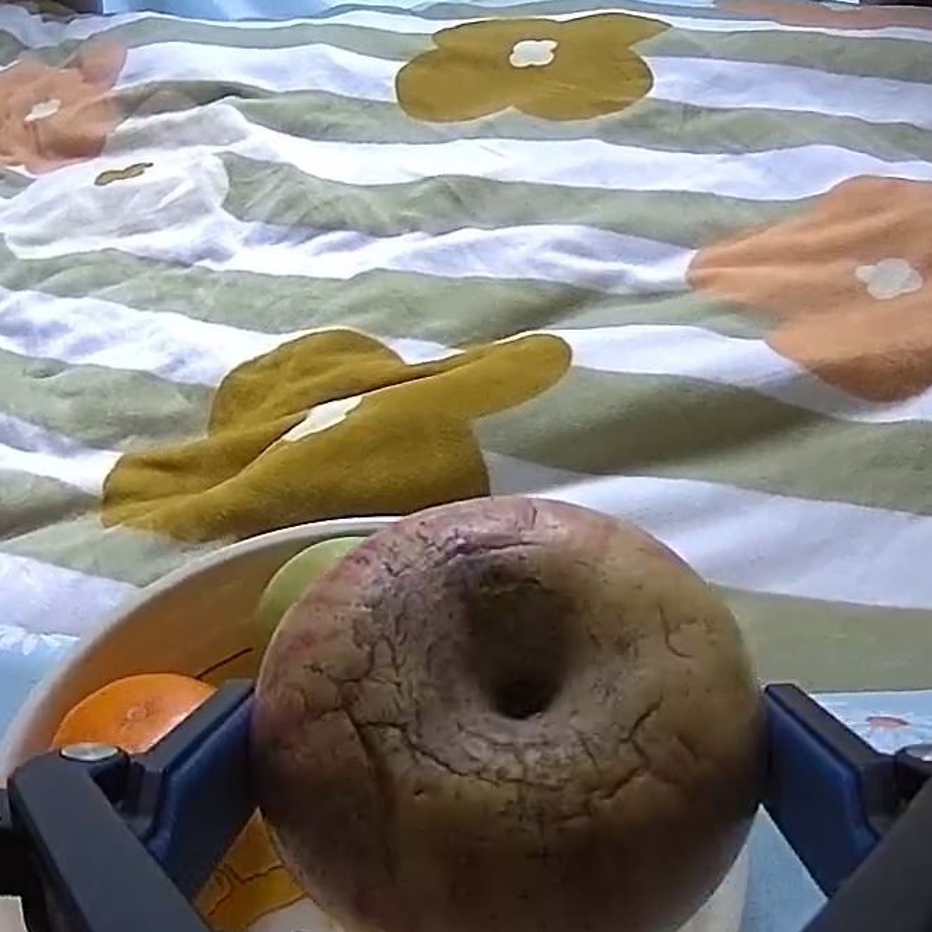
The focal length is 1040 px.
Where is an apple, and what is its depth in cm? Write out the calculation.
Position in the image: (508, 732)
Edge pixels: (252, 740), (761, 740)
Apparent span = 761 − 252 = 509 px
Actual span ≈ 6.0 cm
Distance from the camera = focal length × actual span ÷ apparent span = 1040 × 6.0 ÷ 509 = 12.3 cm
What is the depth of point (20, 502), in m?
0.64
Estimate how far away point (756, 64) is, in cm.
94.1
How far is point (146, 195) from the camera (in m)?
0.91
